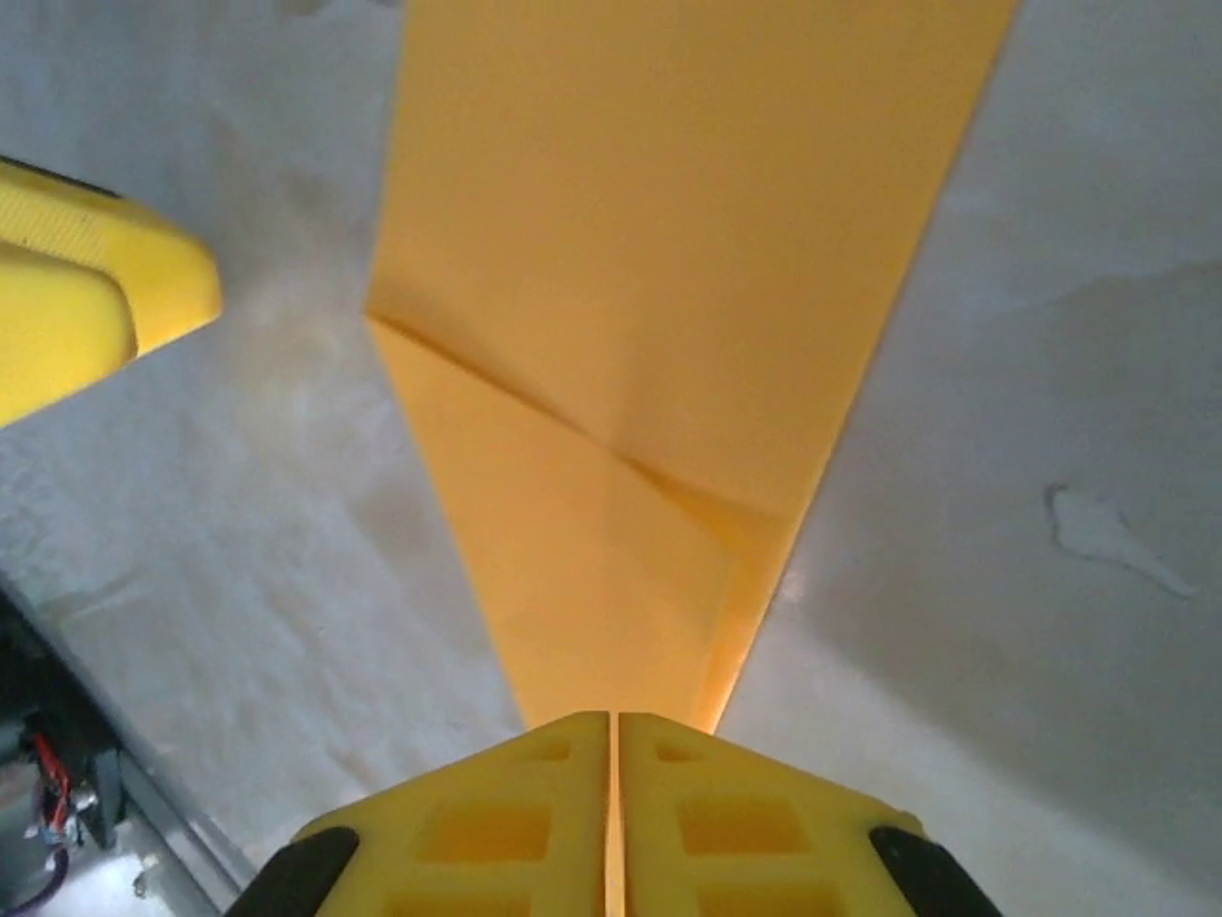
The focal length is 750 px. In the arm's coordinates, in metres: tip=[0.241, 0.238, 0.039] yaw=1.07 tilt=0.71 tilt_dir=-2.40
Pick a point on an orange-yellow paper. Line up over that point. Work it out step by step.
Orange-yellow paper: pixel (655, 209)
Where the gripper would land: (738, 659)
Gap right in the picture ~ -0.015 m
Gap up in the picture ~ 0.067 m
Picture right, in the arm's axes = (cos(yaw), sin(yaw)) = (cos(1.07), sin(1.07)) = (0.480, 0.877)
Picture up, in the arm's axes = (-sin(yaw), cos(yaw)) = (-0.877, 0.480)
Move = gap right * picture right + gap up * picture up = -0.015 * (0.480, 0.877) + 0.067 * (-0.877, 0.480) = (-0.066, 0.019) m
Goal = tip + move = (0.241, 0.238) + (-0.066, 0.019) = (0.175, 0.257) m
Distance to move = sqrt((-0.066)**2 + 0.019**2) = 0.069 m
Lined up before moving (within 0.02 m)? 0.069 >= 0.02, so no
